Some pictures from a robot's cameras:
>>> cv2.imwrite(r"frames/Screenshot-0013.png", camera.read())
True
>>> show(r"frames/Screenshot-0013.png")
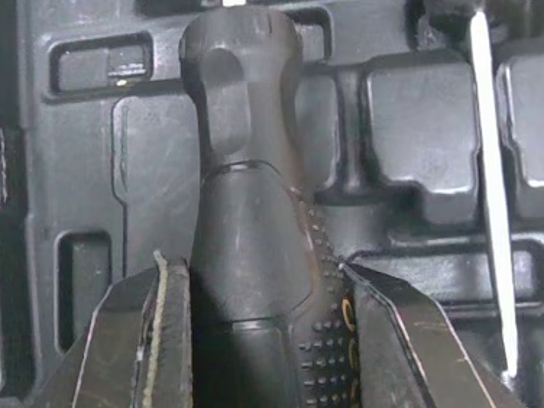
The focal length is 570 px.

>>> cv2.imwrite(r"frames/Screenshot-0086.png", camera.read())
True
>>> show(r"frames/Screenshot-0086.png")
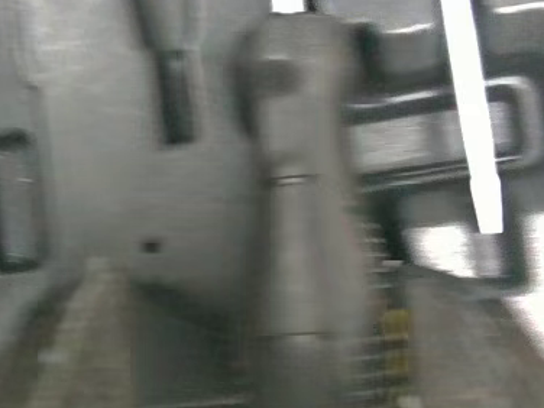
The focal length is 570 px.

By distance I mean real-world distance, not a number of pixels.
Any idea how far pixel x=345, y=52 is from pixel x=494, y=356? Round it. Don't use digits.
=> Two inches.
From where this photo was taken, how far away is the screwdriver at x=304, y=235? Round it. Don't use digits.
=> Three inches.
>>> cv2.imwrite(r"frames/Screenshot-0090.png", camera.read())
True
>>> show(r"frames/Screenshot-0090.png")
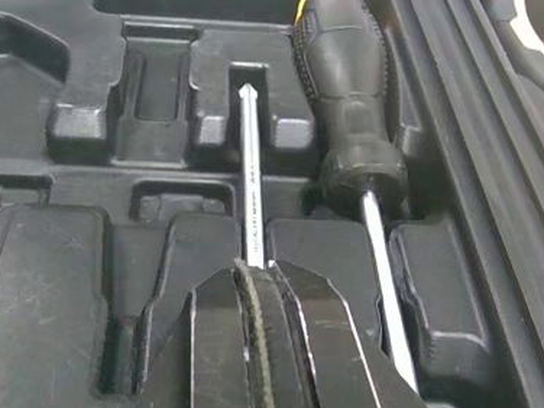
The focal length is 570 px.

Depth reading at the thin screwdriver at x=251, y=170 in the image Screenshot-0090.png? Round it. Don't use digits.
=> Five inches.
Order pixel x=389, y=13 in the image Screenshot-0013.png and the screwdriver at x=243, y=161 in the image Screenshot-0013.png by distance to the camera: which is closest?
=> The screwdriver at x=243, y=161 in the image Screenshot-0013.png.
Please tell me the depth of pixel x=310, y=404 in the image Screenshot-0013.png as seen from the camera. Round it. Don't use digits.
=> Three inches.
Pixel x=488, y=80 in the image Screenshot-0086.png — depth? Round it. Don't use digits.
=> Four inches.
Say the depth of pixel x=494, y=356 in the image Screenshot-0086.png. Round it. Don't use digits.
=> Three inches.
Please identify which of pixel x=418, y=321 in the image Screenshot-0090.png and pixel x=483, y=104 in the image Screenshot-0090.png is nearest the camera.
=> Pixel x=418, y=321 in the image Screenshot-0090.png.
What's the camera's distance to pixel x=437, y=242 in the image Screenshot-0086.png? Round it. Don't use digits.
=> Four inches.
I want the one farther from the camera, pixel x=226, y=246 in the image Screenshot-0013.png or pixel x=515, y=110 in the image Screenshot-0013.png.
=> Pixel x=515, y=110 in the image Screenshot-0013.png.
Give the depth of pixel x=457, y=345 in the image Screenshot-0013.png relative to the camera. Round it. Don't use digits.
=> Three inches.
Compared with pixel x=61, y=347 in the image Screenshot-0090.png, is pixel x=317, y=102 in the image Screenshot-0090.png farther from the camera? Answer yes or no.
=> Yes.
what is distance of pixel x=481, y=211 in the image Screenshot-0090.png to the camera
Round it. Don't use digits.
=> Five inches.
